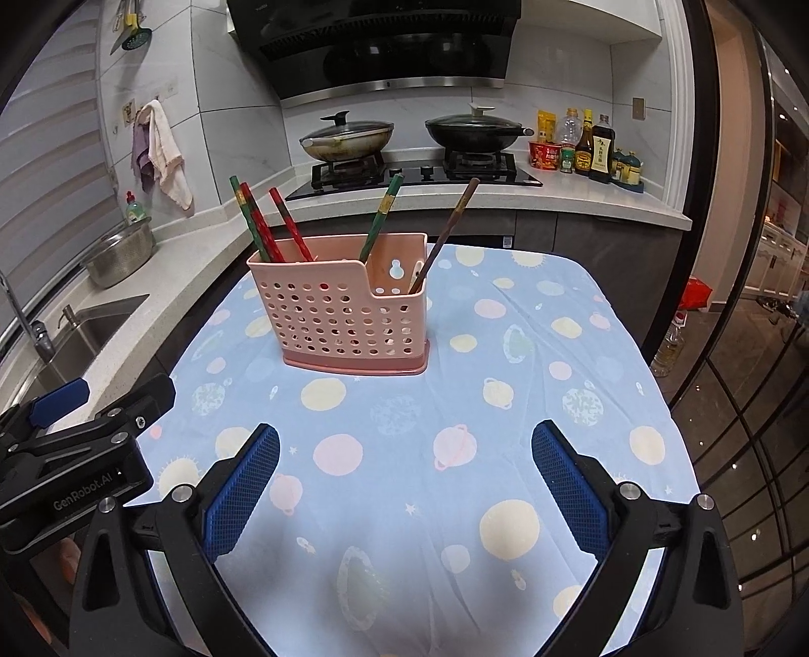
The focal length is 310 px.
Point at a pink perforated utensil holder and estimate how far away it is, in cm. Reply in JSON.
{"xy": [341, 316], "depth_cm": 31.0}
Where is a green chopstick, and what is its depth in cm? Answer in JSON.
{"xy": [397, 181], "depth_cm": 25.4}
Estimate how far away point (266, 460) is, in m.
0.091
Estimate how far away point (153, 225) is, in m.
0.743
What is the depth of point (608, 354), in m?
0.350
